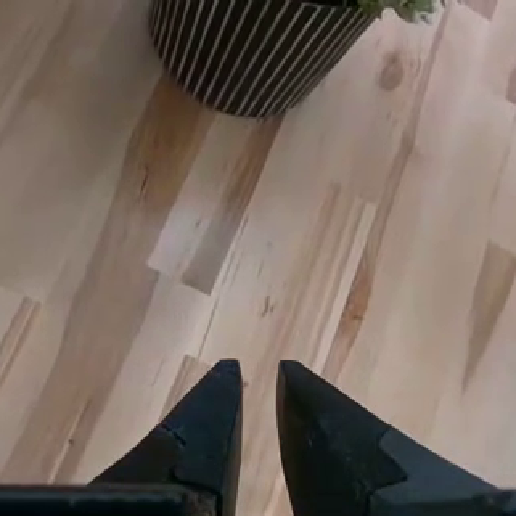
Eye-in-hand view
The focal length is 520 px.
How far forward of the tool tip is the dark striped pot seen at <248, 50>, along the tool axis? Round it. 0.22 meters
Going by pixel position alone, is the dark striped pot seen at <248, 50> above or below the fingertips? above
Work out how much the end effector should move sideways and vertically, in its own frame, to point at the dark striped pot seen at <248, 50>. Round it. 0.01 meters right / 0.08 meters up
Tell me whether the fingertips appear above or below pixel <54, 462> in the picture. above
